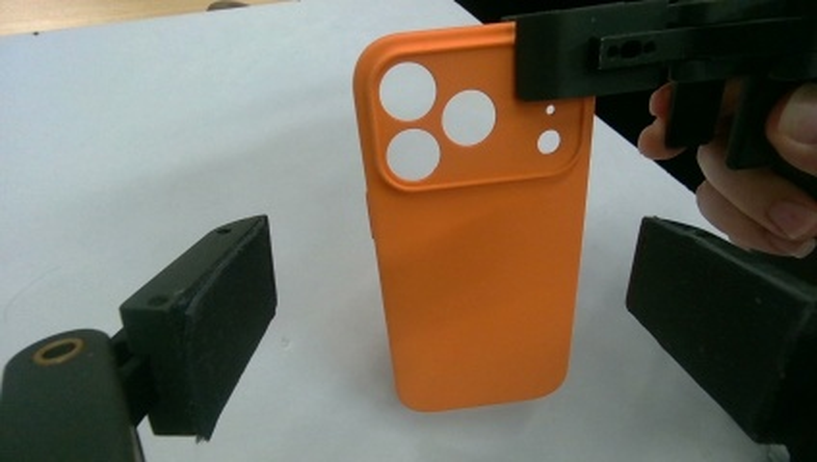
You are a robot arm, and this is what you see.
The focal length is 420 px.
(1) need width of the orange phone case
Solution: About 2.9 inches
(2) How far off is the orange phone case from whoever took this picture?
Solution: About 5.7 inches
